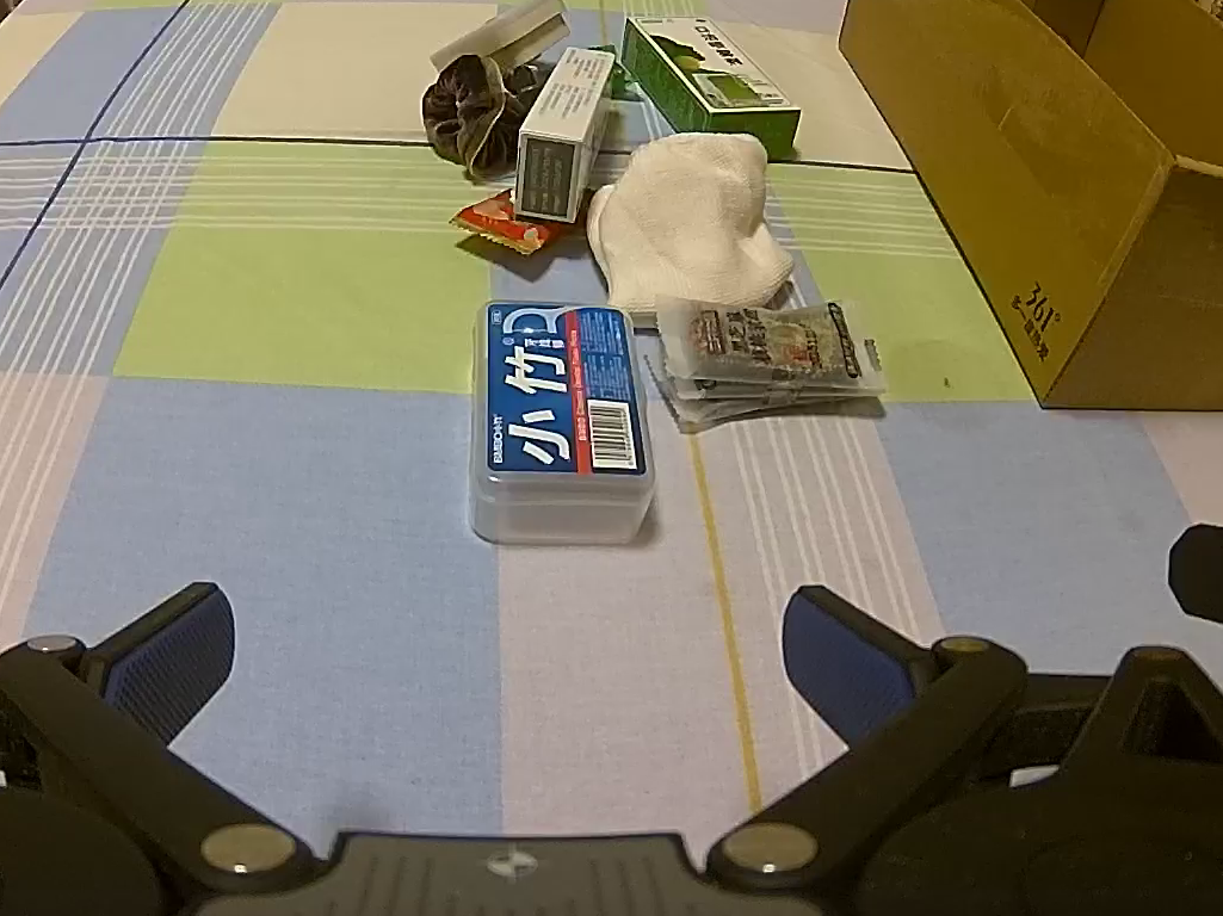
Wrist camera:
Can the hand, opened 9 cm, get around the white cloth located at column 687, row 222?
yes

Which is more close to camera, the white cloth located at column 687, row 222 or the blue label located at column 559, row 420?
Should be the blue label.

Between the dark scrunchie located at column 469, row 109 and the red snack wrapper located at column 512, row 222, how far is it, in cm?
Best guess: 7.0 cm.

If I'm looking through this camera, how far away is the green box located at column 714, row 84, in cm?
Approximately 41.5 cm.

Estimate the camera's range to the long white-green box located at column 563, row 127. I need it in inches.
Roughly 14.0 in from the viewpoint.

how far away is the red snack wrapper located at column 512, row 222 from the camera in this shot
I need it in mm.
It's about 367 mm away.

